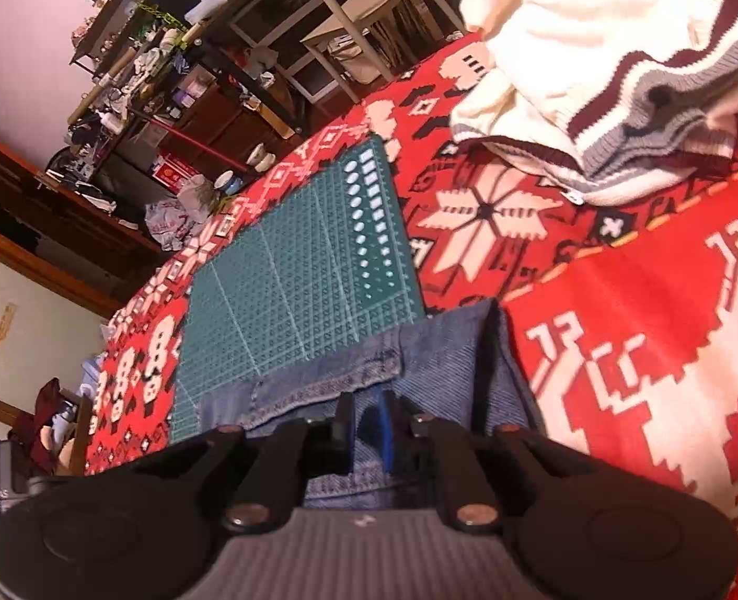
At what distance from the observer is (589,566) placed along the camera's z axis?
0.122 ft

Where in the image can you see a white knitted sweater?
[613, 69]

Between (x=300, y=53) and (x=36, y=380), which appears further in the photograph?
(x=300, y=53)

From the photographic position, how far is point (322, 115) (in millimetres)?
1720

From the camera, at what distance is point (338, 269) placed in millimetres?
302

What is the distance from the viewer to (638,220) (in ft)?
0.559

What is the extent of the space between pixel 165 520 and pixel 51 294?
85.65 inches

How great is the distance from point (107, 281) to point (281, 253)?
321.9cm

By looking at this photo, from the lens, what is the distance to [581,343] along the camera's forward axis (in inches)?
6.59

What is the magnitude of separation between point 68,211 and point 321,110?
6.402 feet

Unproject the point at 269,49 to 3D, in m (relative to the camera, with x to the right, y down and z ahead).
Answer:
(-0.481, -1.234, 1.578)

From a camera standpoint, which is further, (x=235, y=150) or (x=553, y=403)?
(x=235, y=150)

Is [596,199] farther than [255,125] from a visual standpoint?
No

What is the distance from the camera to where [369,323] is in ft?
0.843

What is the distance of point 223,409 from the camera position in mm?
262

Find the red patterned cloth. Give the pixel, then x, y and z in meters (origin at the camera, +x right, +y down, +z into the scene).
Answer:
[655,331], at (0.133, 0.014, 0.144)

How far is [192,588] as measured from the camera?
1.37 inches

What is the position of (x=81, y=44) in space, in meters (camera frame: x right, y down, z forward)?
(-1.569, -1.420, 1.324)

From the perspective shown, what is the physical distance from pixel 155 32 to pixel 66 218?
1.611 metres
